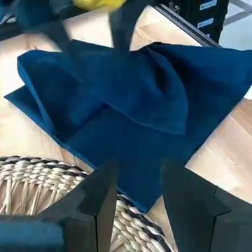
sideways move to the wicker at (125, 223): left 4 millimetres
depth reading for the wicker at (125, 223): 189 millimetres
